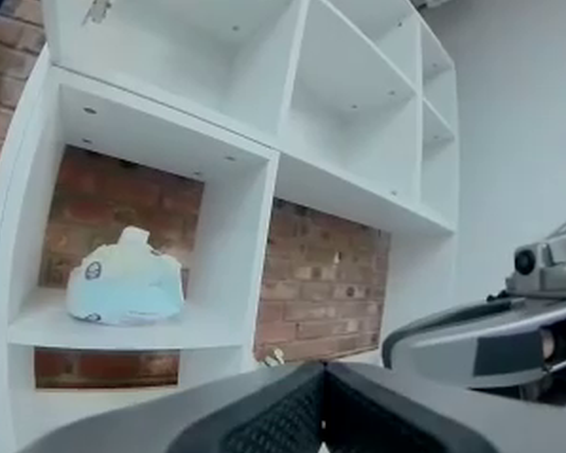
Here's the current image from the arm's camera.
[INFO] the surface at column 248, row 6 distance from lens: 481 mm
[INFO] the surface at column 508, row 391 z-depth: 137 mm
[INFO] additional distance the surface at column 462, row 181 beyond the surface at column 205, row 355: 665 mm
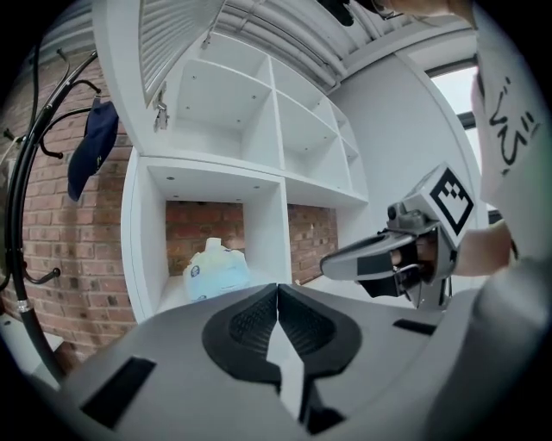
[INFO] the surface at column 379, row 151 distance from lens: 852 mm
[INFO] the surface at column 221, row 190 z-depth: 310 mm
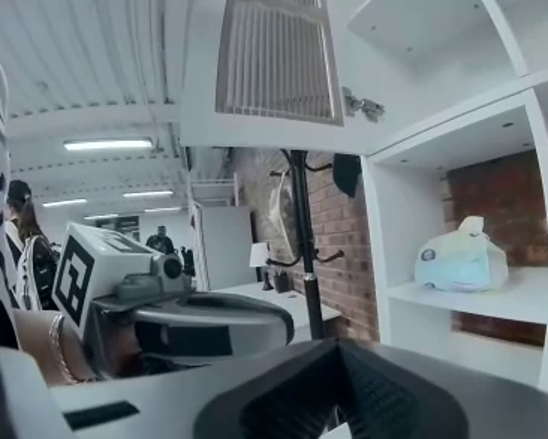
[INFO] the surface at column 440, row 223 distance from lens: 430 mm
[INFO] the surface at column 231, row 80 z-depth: 325 mm
